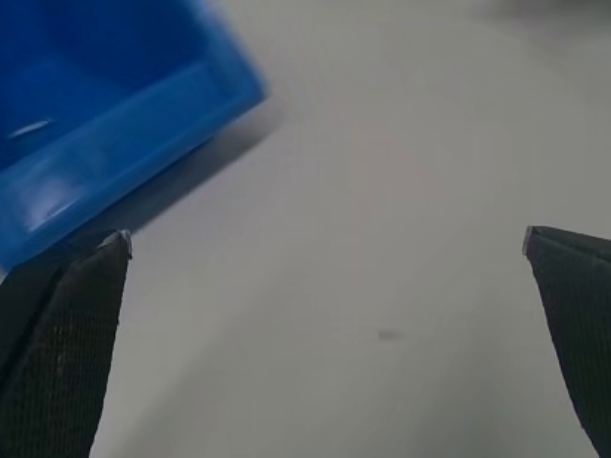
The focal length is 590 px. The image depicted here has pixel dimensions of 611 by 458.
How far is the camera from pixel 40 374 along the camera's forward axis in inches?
2.61

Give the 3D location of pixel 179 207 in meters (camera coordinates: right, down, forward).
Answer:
(-0.055, -0.010, 0.255)

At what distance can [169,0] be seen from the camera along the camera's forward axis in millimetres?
250

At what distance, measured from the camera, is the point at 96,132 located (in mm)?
222

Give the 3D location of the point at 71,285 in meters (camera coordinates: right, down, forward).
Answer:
(-0.031, 0.007, 0.076)

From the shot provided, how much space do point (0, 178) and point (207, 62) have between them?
0.10 metres

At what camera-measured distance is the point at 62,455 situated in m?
0.07

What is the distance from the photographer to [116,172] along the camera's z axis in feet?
0.72

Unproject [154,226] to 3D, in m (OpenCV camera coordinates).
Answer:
(-0.064, -0.001, 0.248)

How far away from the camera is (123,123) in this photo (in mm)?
227

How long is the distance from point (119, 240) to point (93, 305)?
16 millimetres

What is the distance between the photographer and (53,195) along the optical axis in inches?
8.22

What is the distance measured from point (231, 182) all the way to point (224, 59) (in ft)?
0.18

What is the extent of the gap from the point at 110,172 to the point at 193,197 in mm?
47

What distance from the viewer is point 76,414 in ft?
0.25

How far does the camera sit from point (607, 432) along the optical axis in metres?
0.08
